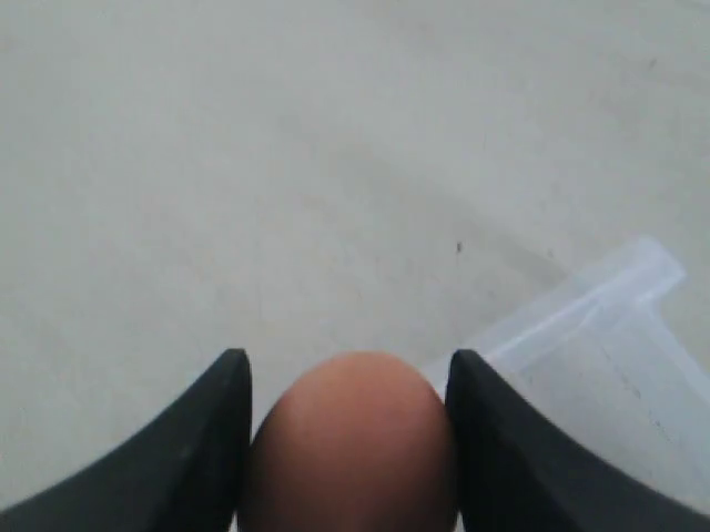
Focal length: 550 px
### Okay, pixel <271, 156> versus pixel <269, 498>: which one's closer to the camera?
A) pixel <269, 498>
B) pixel <271, 156>
A

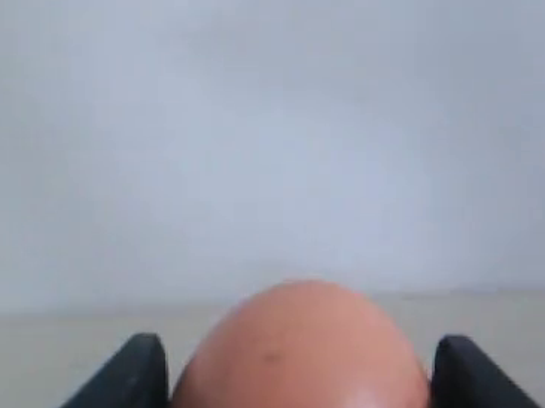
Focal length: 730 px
### Okay, pixel <122, 76> versus pixel <533, 384>: which one's closer to the camera?
A) pixel <533, 384>
B) pixel <122, 76>
A

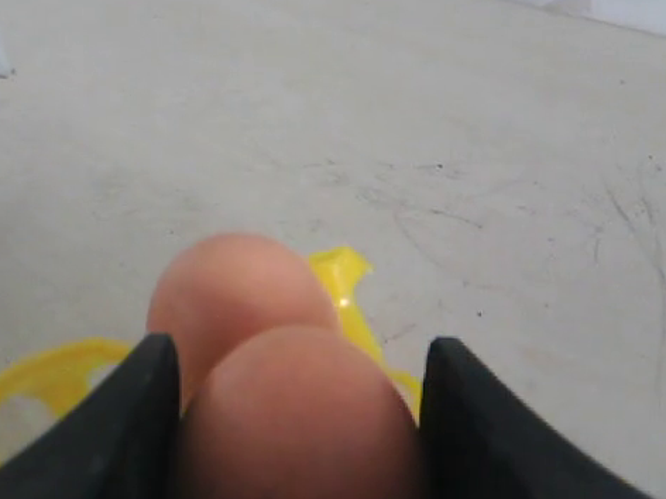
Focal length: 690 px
### Okay, pixel <48, 333> versus pixel <467, 441>: which one's closer to the camera?
A) pixel <48, 333>
B) pixel <467, 441>
B

